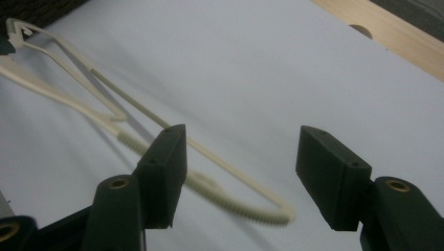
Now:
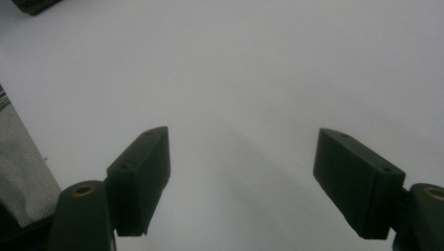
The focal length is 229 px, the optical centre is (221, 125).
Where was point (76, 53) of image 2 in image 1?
[33, 99]
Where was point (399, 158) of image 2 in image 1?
[260, 202]
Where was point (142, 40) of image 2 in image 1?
[91, 90]
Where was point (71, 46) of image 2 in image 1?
[28, 90]
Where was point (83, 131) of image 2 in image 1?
[41, 172]
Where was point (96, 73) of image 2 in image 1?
[51, 120]
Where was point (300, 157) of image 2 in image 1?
[196, 199]
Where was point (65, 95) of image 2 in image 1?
[25, 139]
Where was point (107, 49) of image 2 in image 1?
[60, 97]
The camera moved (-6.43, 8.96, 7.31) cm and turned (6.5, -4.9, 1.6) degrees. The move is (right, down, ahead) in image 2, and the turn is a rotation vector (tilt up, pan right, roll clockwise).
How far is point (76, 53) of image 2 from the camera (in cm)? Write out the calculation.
Match in image 1: (33, 99)
Lens distortion: small
Without the rotation = (33, 99) rotated by (-6.5, 4.9, -1.6) degrees = (64, 131)
Parallax in y = 131 - 53 = 78 px
Pixels from centre = 131 - 125 = 6 px
Depth = (focal length × move down - pixels from centre × move ahead) / parallax = (229 × 8.96 - 6 × 7.31) / 78 = (2051.84 - 43.86) / 78 = 2007.98 / 78 = 25.7 cm
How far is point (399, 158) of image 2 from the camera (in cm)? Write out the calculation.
Match in image 1: (260, 202)
Lens distortion: small
Without the rotation = (260, 202) rotated by (-6.5, 4.9, -1.6) degrees = (286, 233)
Parallax in x = 286 - 399 = -113 px
Pixels from centre = 286 - 221 = 65 px
Depth = (focal length × move right - pixels from centre × move ahead) / parallax = (229 × (-6.43) - 65 × 7.31) / (-113) = (-1472.47 - 475.15) / (-113) = -1947.62 / (-113) = 17.2 cm
